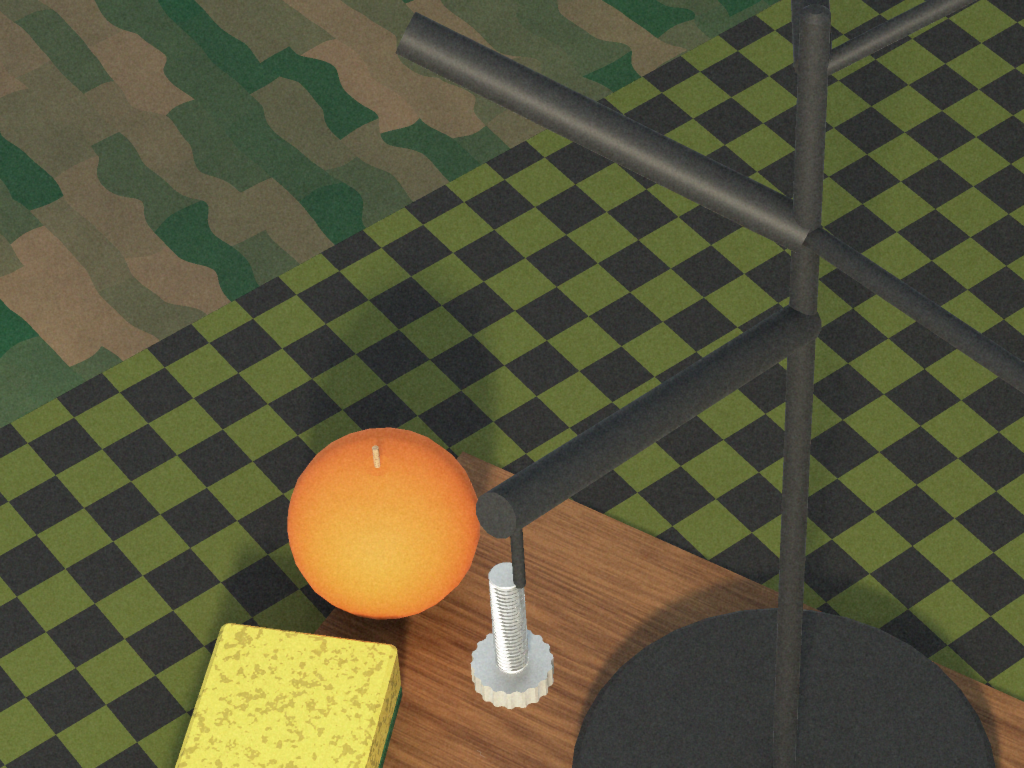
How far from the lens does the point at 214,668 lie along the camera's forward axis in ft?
3.684

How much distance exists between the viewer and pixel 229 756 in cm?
109.6

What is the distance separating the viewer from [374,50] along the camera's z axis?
7.922 feet

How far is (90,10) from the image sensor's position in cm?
246.3

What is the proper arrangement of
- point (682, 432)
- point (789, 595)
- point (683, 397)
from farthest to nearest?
point (682, 432), point (789, 595), point (683, 397)

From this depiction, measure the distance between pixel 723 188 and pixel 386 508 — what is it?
11.21 inches

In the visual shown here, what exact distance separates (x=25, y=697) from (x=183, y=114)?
49.74 inches

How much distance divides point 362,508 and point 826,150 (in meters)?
0.330

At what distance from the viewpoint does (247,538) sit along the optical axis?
120.6cm

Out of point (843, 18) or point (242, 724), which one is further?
point (843, 18)

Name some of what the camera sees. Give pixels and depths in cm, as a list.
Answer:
- bolt (510,649): 85.5 cm

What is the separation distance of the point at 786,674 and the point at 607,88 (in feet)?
4.479

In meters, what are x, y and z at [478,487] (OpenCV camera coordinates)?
(-0.014, 0.042, 1.217)

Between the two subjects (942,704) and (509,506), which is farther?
(942,704)

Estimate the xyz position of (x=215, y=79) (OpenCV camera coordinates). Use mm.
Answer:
(-238, -244, 2399)

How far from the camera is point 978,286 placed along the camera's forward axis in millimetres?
1283

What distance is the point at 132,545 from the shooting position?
1.206m

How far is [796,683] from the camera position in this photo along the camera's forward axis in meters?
1.055
